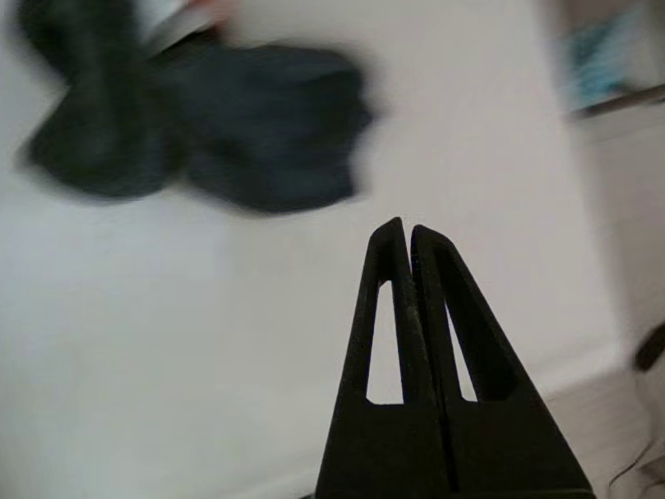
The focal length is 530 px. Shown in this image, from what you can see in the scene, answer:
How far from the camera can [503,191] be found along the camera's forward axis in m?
0.318

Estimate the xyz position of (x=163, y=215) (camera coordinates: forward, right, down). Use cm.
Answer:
(30.1, -9.3, -1.9)

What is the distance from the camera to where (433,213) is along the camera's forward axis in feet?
1.036

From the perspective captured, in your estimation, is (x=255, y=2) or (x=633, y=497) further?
(x=633, y=497)

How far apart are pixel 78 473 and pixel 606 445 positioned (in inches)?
49.39

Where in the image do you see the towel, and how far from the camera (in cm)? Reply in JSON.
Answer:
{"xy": [199, 127], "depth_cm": 26.8}

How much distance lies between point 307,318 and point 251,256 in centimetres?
4.9

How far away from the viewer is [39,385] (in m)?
0.301

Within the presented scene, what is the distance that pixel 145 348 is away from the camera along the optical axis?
0.306m

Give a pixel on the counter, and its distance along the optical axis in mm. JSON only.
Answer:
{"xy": [174, 332], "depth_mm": 307}

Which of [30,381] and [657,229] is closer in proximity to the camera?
[30,381]

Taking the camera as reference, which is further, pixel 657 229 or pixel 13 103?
pixel 657 229

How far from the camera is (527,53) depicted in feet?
1.019

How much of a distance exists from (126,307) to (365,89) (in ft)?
0.587

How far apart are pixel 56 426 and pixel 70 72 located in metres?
0.190

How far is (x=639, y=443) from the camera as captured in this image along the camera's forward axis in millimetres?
1215

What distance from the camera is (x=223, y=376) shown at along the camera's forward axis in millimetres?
312

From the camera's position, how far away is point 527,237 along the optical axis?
32.2cm

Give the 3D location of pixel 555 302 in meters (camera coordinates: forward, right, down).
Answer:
(0.327, 0.143, 0.034)
